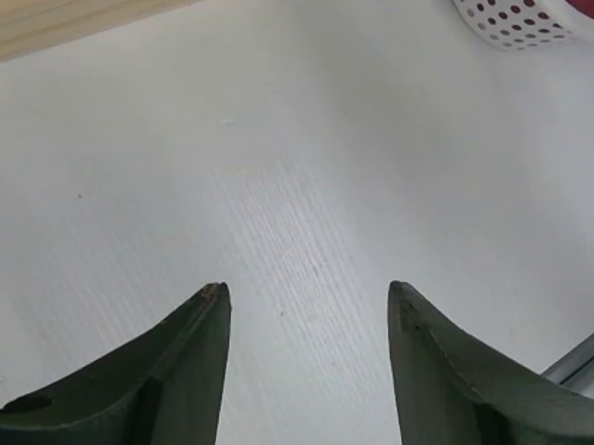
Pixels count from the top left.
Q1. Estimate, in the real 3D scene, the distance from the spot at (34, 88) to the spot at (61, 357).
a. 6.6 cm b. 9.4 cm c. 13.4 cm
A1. c

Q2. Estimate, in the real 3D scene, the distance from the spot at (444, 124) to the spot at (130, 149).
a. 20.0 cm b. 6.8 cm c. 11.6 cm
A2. a

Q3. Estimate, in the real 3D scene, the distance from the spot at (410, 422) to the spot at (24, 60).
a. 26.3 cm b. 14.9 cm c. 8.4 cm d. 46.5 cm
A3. a

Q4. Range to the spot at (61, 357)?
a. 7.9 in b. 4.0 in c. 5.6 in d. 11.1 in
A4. d

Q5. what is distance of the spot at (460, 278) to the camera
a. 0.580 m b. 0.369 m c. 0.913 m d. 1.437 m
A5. b

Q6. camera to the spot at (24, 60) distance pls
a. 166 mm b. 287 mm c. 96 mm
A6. b

